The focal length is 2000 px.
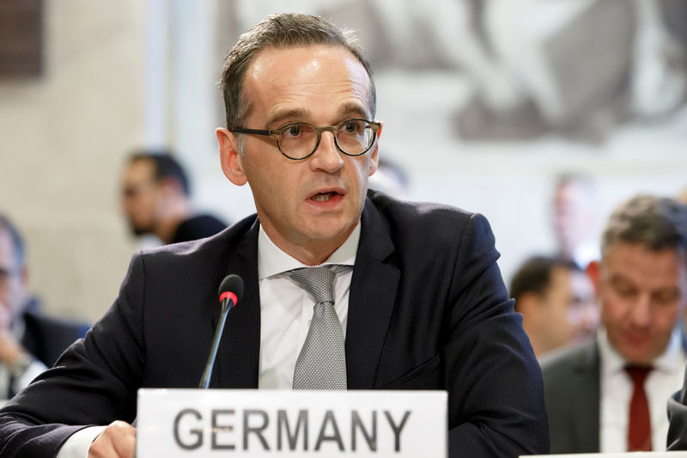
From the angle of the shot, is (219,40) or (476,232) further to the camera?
(219,40)

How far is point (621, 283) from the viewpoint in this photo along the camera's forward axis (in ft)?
21.7

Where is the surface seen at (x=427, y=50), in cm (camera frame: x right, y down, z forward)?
(57, -122, 1370)

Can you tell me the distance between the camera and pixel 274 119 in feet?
14.3

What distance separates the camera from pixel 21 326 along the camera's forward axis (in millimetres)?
9406

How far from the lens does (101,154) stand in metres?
13.4

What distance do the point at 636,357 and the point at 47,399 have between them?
2.74 meters

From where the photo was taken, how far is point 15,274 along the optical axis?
923 centimetres

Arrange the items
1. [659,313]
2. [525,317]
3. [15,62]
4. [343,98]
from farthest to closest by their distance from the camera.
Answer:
[15,62] > [525,317] > [659,313] > [343,98]

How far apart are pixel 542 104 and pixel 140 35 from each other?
2.75 m

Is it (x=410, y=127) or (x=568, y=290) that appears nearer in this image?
(x=568, y=290)

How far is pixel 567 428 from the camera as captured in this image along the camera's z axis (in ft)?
21.0

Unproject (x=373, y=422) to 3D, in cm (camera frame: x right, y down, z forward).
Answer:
(5, 31, 317)

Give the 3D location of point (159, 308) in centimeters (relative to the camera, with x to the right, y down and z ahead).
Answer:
(-42, 18, 456)

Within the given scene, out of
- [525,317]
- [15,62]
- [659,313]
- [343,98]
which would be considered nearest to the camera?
[343,98]

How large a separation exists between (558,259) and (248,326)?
5.09 metres

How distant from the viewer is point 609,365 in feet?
22.1

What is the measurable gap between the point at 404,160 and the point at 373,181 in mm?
5792

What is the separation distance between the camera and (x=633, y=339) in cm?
665

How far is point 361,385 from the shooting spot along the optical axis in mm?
4309

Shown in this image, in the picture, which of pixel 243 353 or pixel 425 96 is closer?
pixel 243 353

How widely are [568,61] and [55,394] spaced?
9.46 metres

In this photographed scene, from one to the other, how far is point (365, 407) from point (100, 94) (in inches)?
412
